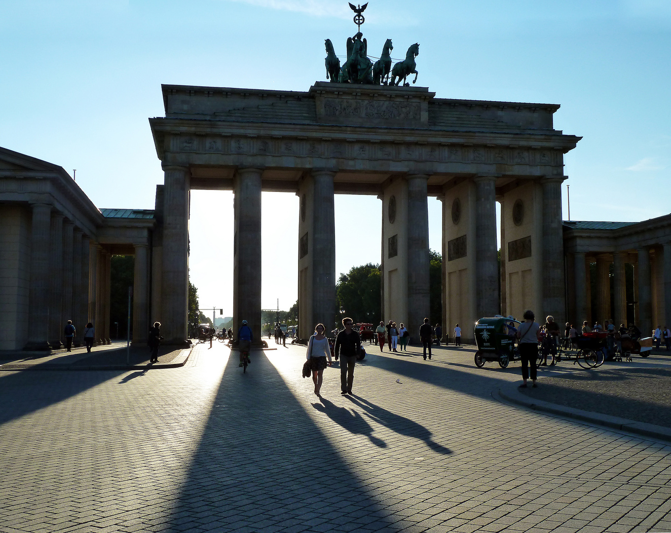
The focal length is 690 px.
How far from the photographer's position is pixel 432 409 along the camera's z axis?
45.4 feet

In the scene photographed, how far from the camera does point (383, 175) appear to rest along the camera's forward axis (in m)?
53.7

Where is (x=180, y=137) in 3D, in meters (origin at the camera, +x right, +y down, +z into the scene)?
(-10.90, -9.09, 48.53)

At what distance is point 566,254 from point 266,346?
26.2 meters

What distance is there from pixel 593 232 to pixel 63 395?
156 ft

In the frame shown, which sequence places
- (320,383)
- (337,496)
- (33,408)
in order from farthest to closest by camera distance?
1. (320,383)
2. (33,408)
3. (337,496)

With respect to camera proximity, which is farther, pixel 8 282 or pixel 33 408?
pixel 8 282

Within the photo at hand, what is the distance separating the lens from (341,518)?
6262mm

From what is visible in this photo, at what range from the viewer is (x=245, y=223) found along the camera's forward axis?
4872 centimetres

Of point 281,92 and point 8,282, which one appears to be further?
point 281,92

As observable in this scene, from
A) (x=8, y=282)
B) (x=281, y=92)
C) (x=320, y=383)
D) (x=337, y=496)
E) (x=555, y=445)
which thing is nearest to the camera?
(x=337, y=496)

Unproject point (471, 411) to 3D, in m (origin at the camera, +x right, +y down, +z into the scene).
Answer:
(2.66, 2.82, 13.42)

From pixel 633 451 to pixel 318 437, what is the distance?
14.7 feet

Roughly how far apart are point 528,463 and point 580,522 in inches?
99.9

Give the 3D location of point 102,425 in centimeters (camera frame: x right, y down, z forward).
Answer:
(-399, 273, 1180)

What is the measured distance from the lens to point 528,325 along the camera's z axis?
680 inches

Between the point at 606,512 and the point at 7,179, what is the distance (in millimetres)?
35384

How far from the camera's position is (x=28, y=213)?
3728 centimetres

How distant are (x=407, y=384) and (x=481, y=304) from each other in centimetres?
3308

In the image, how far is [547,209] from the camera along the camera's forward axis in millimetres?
53031

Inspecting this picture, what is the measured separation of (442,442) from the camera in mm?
9984

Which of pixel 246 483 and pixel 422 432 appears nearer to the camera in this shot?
pixel 246 483

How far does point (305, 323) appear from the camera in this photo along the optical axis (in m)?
53.7
